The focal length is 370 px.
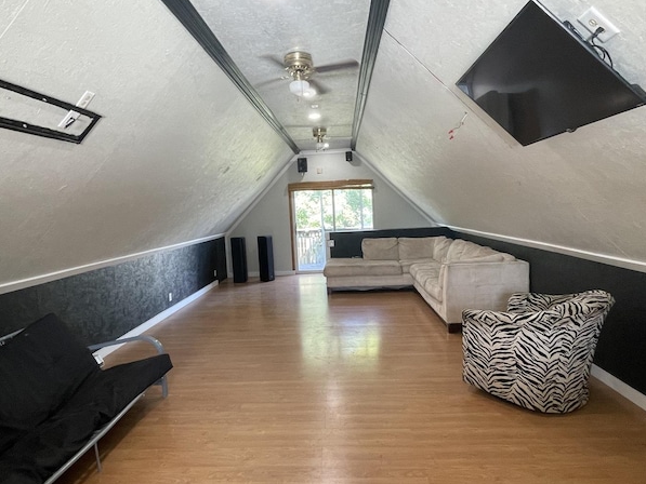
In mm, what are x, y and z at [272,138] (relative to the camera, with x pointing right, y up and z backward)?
(-707, 1435, -5187)

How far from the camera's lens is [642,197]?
1.82 metres

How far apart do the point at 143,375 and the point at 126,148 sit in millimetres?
1535

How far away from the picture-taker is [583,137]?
179 cm

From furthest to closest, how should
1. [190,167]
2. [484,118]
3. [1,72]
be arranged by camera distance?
[190,167]
[484,118]
[1,72]

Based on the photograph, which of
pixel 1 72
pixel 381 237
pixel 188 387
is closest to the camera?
pixel 1 72

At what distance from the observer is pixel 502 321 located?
8.19 feet

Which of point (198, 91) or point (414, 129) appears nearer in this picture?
point (198, 91)

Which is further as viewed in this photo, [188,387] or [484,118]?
[188,387]

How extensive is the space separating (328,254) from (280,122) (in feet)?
11.8

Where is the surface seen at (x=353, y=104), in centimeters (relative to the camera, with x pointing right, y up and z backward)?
(34, 154, -418)

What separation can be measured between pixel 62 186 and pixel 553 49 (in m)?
2.69

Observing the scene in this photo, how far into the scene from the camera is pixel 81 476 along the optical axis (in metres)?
1.99

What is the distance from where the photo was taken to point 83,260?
3.42m

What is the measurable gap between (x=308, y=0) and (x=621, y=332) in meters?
2.96

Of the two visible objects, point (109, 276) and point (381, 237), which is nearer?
point (109, 276)

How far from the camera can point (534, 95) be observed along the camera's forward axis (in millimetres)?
1741

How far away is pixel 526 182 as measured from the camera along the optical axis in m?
2.67

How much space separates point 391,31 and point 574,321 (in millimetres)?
2095

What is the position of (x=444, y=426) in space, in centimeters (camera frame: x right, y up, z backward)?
(76, -116, -232)

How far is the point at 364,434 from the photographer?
7.43 ft

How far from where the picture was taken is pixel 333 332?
4.19 m

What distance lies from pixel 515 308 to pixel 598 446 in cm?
109
